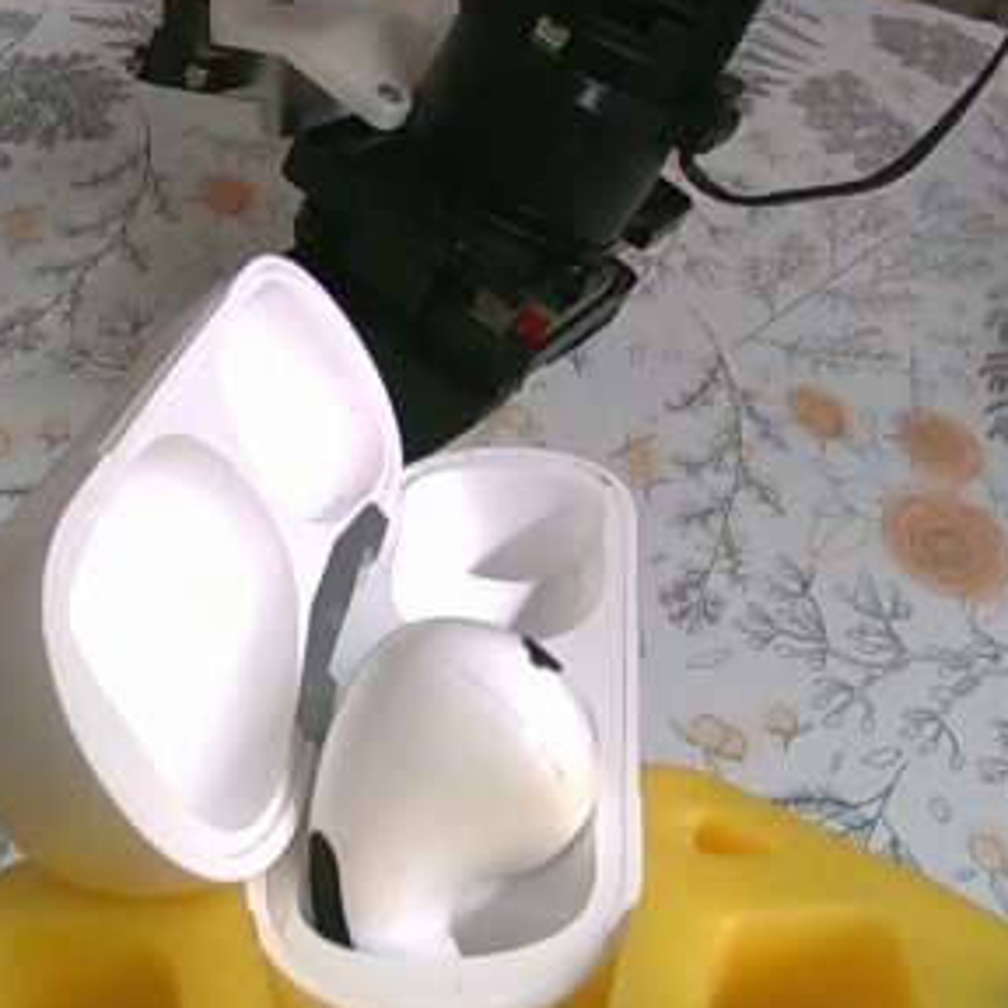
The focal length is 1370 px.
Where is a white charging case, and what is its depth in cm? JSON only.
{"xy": [138, 666], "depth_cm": 7.1}
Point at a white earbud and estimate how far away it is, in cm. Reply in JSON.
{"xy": [456, 785], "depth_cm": 7.0}
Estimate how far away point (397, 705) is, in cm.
7.1
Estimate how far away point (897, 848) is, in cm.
31.8
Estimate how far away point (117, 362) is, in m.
0.389
